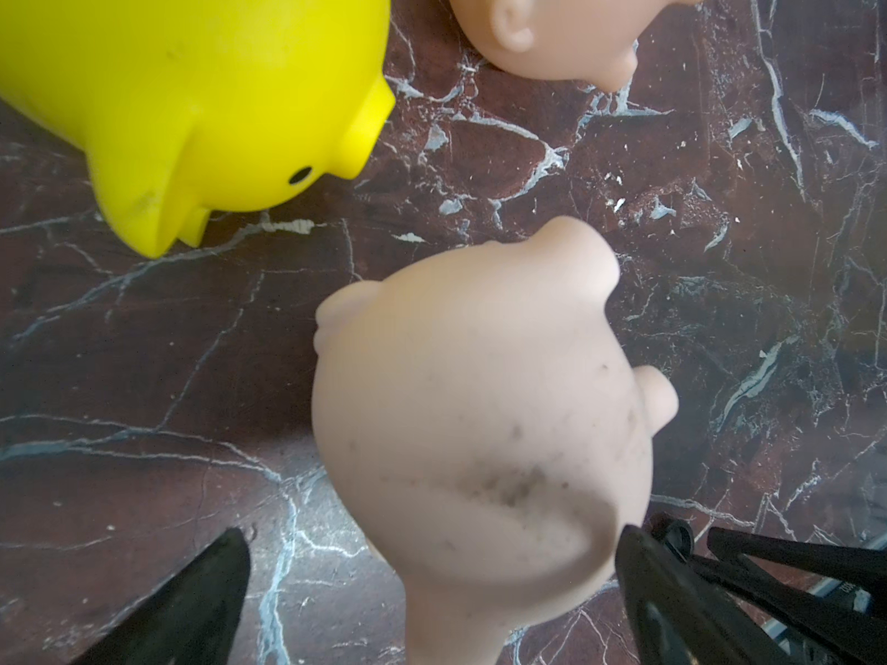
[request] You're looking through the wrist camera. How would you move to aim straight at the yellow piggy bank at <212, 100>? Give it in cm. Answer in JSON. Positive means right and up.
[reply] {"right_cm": -4.5, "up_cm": 9.3}
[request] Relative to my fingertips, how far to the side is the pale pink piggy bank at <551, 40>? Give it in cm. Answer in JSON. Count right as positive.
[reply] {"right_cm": 4.8}
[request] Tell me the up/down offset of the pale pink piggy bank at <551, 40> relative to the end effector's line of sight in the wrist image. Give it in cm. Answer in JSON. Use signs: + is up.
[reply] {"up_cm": 11.8}
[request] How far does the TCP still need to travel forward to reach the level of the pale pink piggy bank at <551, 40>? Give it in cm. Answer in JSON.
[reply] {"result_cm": 11.9}
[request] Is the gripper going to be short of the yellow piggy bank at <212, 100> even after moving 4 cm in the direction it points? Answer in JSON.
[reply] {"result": false}
